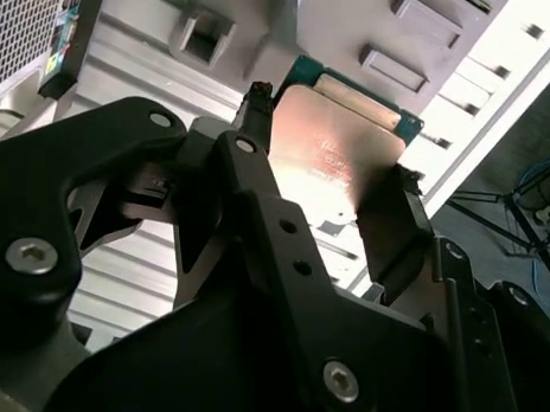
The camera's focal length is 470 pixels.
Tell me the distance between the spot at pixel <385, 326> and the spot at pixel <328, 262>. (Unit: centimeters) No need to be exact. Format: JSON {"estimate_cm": 44}
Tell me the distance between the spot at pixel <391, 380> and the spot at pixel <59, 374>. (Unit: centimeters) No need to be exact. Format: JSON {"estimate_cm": 5}
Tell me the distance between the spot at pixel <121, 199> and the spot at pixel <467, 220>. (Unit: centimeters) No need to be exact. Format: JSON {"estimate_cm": 160}
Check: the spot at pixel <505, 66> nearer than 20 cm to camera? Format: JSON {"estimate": false}
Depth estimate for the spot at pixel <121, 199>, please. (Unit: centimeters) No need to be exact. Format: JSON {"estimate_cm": 10}
